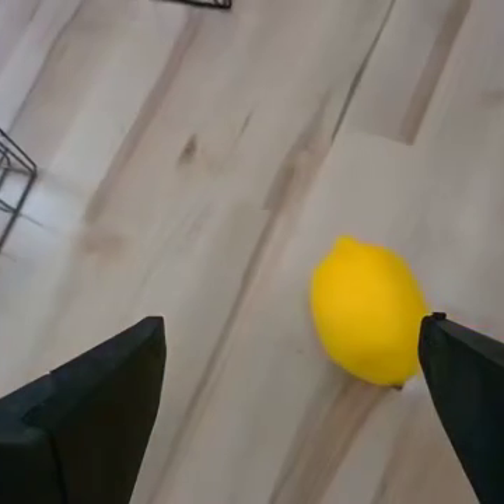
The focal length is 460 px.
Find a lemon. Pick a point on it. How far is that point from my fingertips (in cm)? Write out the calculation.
Where the fingertips would meet: at (295, 335), depth ≈ 11.0 cm
Lemon: at (367, 311), depth ≈ 18.9 cm
Ahead = object depth - fingertip depth = 18.9 - 11.0 = 7.9 cm
Right of the fingertips ≈ 3.8 cm
Down from the fingertips ≈ 0.4 cm
Total distance = sqrt(ahead^2 + right^2 + down^2) = sqrt(7.9^2 + 3.8^2 + 0.4^2) = 8.8 cm
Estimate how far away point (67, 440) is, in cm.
6.2
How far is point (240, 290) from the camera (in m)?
0.253
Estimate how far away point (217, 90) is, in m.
0.296
